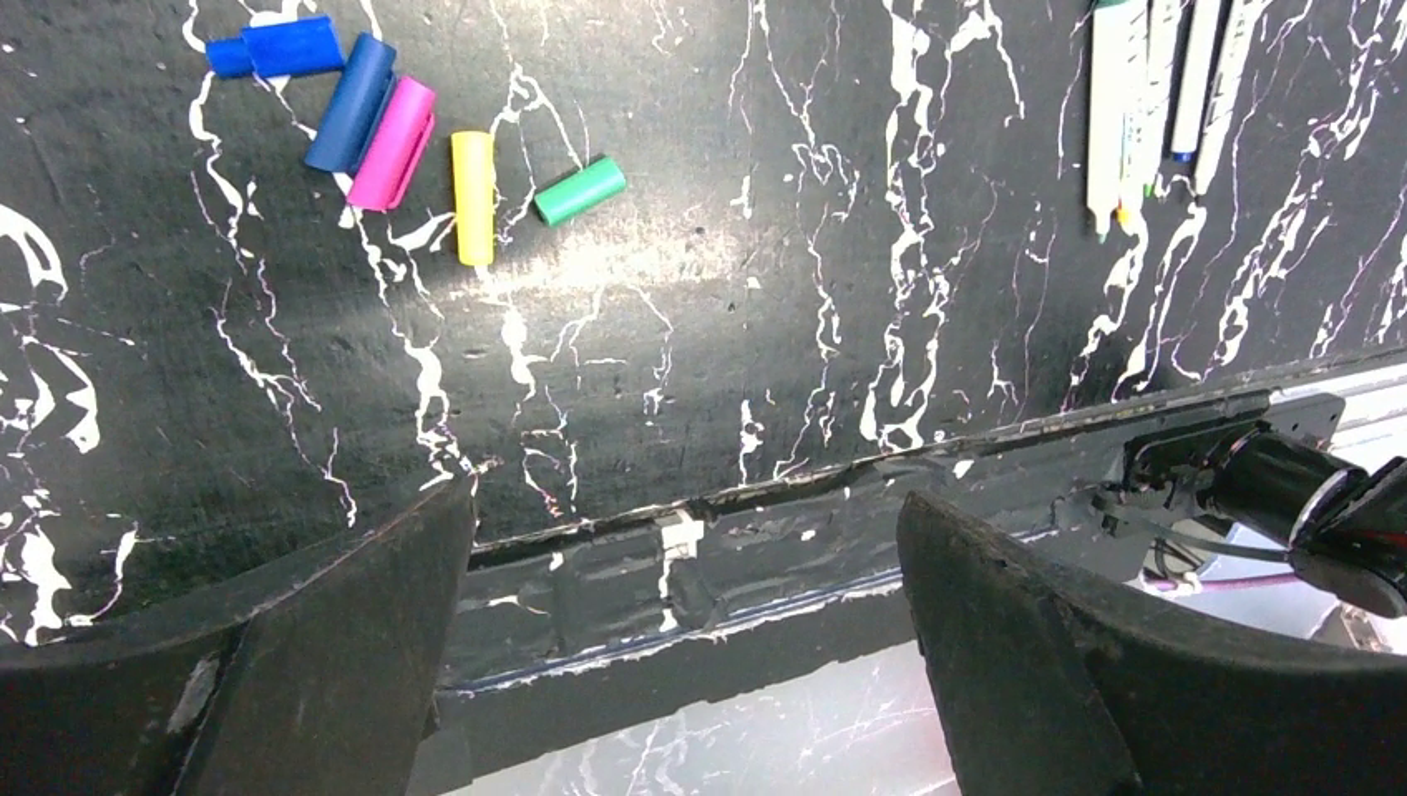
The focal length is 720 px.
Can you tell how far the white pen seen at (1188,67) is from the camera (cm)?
32.5 centimeters.
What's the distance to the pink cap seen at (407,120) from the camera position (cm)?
21.6 centimeters.
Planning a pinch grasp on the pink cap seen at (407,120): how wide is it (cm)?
1.5 centimeters.
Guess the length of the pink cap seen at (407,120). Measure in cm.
4.1 centimeters.
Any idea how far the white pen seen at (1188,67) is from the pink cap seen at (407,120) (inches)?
13.4 inches.
